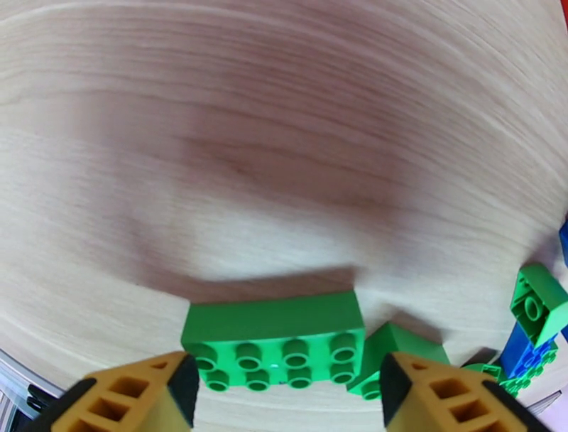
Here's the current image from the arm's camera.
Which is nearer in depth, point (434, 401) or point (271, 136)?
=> Point (434, 401).
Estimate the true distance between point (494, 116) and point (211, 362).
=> About 126 mm.
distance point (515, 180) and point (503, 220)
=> About 17 mm.
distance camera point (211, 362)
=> About 91 mm.
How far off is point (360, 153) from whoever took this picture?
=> About 82 mm.
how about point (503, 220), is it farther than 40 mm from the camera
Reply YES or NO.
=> YES.
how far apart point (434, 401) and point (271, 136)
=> About 83 mm.
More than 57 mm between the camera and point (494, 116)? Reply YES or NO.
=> YES.
